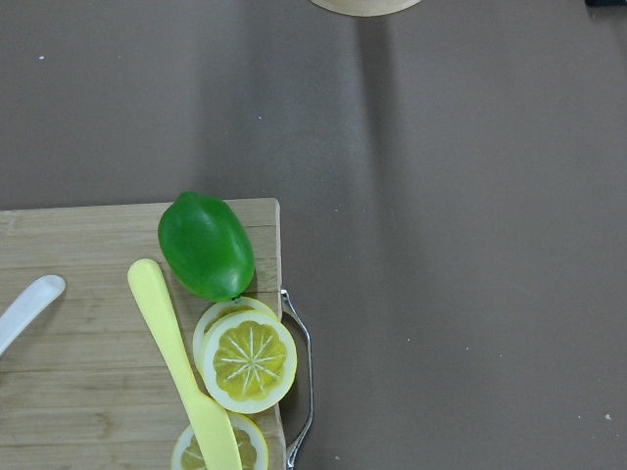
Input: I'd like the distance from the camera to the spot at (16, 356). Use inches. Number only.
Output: 11.5
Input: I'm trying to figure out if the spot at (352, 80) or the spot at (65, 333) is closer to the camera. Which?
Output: spot at (65, 333)
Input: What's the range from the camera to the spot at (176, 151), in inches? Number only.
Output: 13.3
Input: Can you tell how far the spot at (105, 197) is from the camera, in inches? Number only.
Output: 13.0
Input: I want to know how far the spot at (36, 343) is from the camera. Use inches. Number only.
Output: 11.6
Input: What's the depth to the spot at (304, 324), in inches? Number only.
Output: 12.2
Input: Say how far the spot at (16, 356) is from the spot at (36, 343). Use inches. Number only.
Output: 0.6
